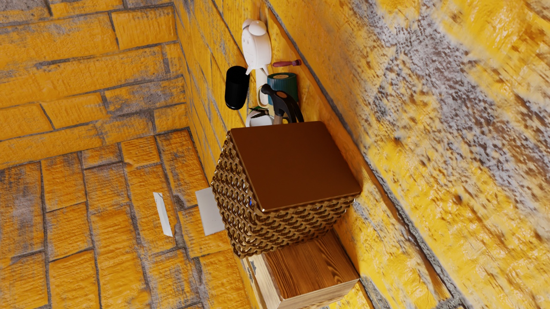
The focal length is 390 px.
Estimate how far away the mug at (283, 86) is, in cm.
106.8
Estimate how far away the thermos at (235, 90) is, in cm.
153.5
